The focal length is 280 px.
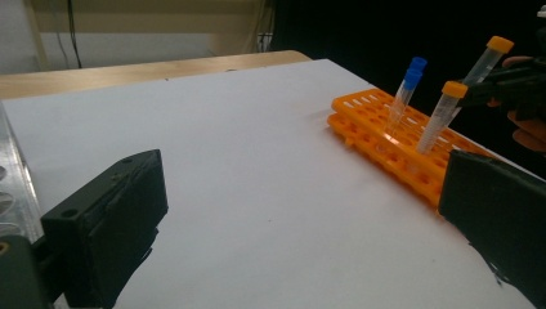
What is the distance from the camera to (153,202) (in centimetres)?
8.1

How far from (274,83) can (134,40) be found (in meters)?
2.075

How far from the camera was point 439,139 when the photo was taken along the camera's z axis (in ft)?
1.207

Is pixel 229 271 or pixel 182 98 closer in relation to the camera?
pixel 229 271

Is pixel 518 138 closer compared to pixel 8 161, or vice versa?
pixel 8 161

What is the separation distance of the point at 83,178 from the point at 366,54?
1.249 metres

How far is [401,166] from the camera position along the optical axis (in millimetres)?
343

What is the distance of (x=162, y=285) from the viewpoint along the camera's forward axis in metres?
0.198

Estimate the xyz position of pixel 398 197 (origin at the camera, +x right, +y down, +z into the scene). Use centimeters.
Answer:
(15.0, 5.1, 33.3)

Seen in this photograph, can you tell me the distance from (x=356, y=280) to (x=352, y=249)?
0.030m

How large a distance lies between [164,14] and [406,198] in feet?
5.142

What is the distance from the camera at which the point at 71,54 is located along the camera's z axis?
1335 mm

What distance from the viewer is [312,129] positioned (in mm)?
408

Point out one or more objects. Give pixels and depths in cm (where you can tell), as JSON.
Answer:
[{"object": "tube", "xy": [483, 61]}, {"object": "rack", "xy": [386, 138], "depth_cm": 34.1}]

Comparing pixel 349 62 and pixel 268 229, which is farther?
pixel 349 62

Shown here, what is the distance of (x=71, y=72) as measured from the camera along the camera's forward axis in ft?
1.375

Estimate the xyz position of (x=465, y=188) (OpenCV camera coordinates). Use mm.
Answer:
(57, 10, 82)

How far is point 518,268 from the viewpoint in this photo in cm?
6.8
